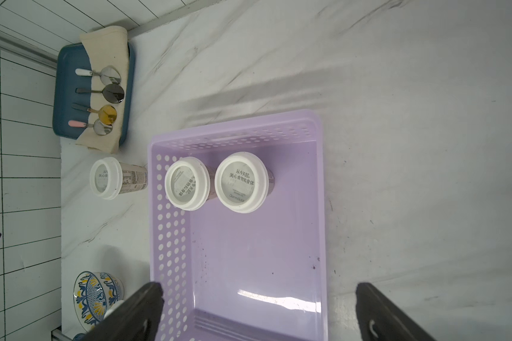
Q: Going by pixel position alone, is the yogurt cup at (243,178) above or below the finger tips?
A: Above
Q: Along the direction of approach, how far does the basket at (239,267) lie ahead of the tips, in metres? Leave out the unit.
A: 0.174
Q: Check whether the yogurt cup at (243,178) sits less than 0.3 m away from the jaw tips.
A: Yes
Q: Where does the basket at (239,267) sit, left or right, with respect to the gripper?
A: left
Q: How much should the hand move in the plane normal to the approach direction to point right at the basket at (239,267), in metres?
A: 0.034 to the left; 0.185 down
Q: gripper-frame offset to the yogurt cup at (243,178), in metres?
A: 0.021 to the left; 0.022 down; 0.159 forward
